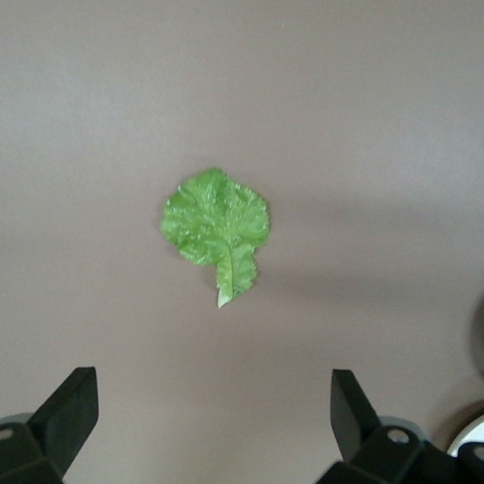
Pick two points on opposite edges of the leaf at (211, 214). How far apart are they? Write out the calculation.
True size ≈ 14.2 cm
Edges: (186, 182), (257, 273)
Apparent size = √((257 - 186)² + (273 - 182)²) = 115 px
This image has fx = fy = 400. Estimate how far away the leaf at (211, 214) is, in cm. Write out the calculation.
Depth = focal length × true size / apparent size = 400 × 14.2 / 115 = 49.4 cm
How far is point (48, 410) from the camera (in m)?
0.119
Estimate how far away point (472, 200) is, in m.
0.500
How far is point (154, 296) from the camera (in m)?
0.511
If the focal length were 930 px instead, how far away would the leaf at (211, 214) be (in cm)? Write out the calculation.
Depth = focal length × true size / apparent size = 930 × 14.2 / 115 = 114.8 cm
